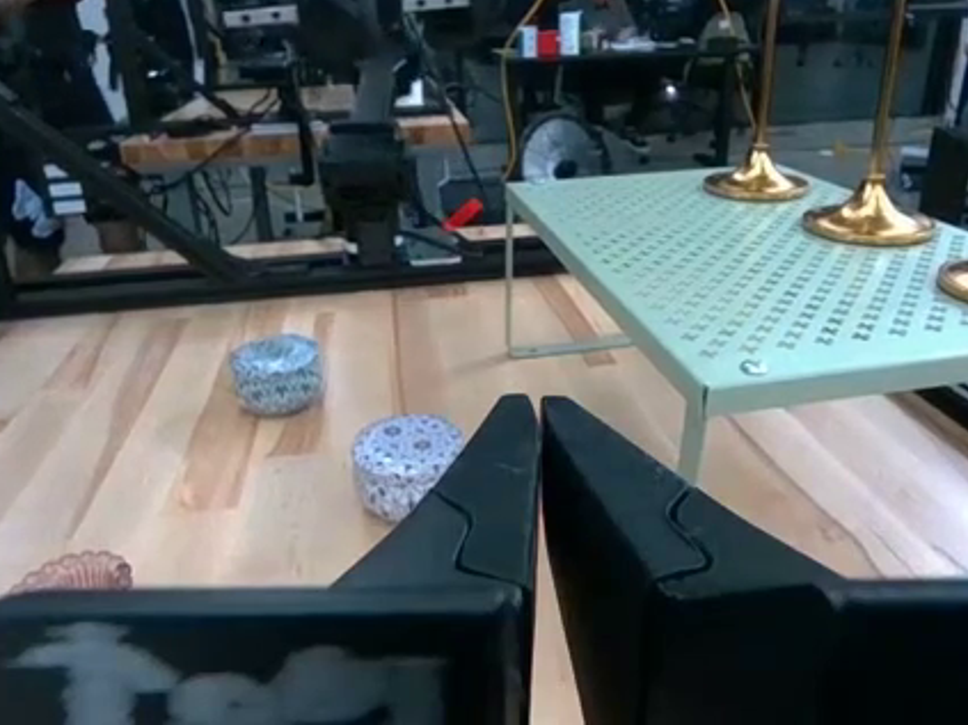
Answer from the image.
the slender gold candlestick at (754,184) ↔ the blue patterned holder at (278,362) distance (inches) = 13.4
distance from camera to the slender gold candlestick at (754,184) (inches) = 19.3
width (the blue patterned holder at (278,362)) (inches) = 2.2
